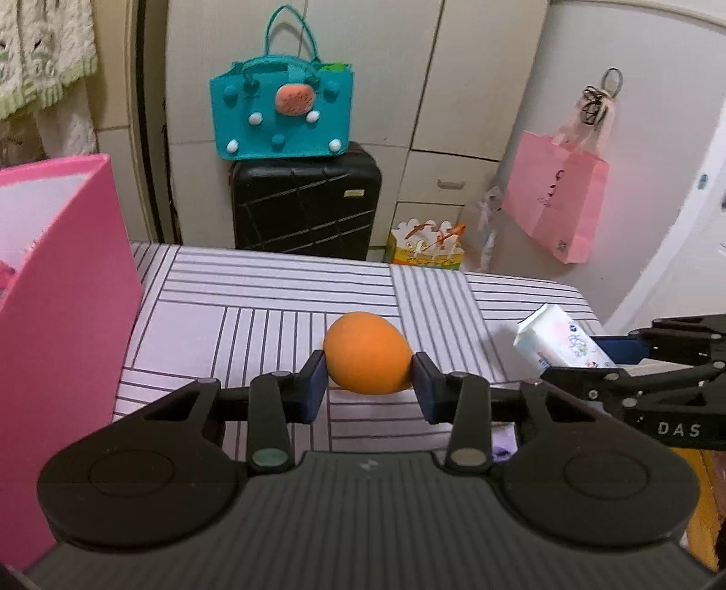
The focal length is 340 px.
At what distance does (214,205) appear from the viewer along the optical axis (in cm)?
89.4

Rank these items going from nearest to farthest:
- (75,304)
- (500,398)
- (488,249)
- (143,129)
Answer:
(500,398) → (75,304) → (143,129) → (488,249)

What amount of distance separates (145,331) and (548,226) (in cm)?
81.8

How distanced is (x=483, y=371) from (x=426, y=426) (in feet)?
0.21

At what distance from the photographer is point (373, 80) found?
766 millimetres

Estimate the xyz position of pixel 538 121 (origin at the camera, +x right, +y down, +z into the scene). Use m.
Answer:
(0.513, -0.472, 0.833)

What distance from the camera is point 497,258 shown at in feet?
3.40

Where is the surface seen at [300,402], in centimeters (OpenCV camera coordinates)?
(-2.0, 3.8, 9.9)

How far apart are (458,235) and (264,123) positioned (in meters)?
0.70

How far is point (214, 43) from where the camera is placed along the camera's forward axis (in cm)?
59.7

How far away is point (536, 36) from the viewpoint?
2.359 feet

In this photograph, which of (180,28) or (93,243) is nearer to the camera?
(93,243)

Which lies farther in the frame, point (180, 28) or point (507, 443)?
point (180, 28)

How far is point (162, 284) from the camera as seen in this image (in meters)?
0.22

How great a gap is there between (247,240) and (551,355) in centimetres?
71.1

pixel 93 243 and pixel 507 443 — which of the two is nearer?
pixel 93 243

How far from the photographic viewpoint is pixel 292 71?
559mm

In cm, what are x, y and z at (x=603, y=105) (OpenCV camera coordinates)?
(53.8, -39.6, 55.1)

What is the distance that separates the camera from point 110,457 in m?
0.04

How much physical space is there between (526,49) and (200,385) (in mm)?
1105

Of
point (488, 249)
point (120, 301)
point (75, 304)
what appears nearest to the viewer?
point (75, 304)

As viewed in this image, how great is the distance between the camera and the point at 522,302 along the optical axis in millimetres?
281

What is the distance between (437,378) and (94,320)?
0.550 ft
